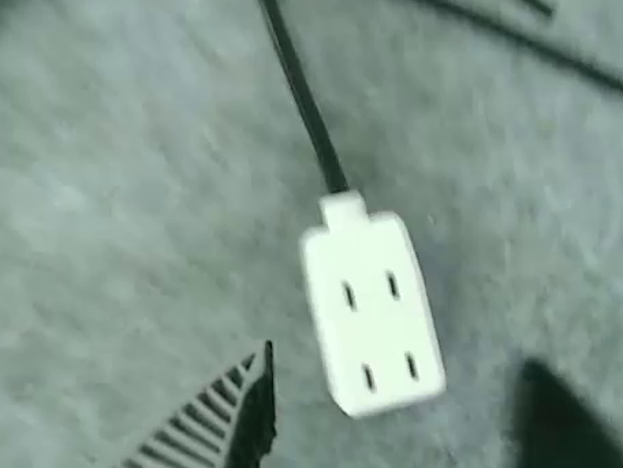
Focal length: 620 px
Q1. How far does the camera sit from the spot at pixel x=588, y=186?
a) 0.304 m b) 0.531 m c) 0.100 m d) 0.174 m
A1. d) 0.174 m

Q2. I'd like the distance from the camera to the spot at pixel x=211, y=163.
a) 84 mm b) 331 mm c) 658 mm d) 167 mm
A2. d) 167 mm

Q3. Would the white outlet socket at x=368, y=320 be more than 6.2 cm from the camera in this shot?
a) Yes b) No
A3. a) Yes

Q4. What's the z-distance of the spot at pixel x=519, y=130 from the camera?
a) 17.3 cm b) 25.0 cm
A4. a) 17.3 cm

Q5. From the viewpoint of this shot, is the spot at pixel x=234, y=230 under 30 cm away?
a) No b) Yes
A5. b) Yes

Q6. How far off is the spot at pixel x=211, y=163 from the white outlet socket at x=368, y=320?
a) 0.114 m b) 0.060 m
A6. b) 0.060 m

